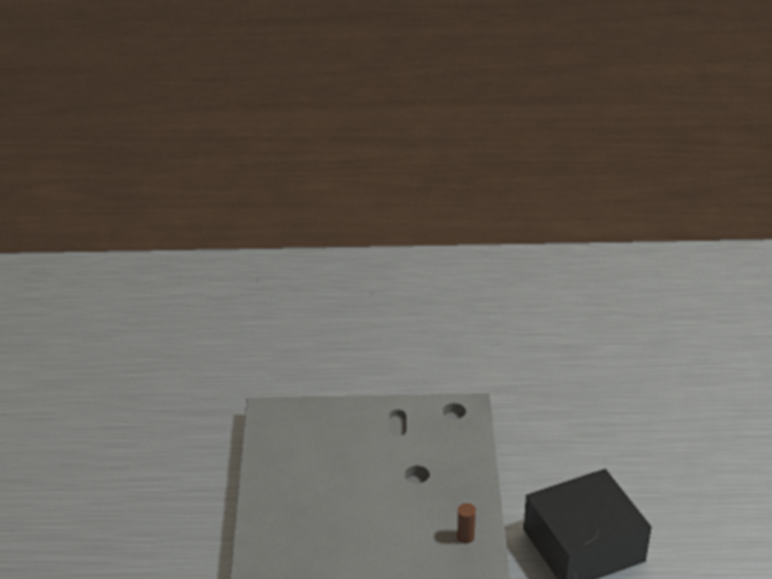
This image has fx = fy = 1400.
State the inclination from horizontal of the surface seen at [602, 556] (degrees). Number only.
90
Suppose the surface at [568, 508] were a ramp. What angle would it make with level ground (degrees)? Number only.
0
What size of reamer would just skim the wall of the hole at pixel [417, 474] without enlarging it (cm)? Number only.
1
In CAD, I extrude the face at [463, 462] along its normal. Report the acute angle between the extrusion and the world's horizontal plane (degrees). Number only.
90
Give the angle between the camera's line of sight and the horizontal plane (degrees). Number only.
38
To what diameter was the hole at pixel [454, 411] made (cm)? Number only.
1
